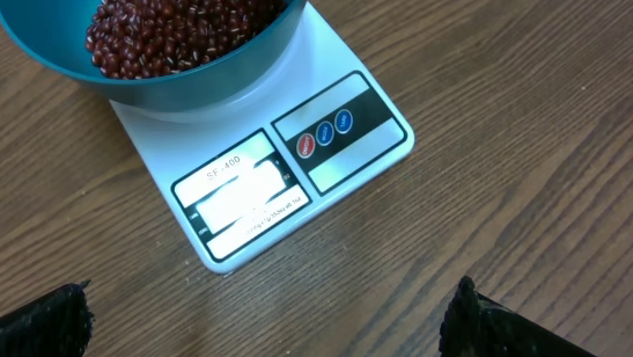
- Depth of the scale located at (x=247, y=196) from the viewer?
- approximately 22.6 cm
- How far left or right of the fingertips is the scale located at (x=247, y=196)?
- 1.5 cm to the left
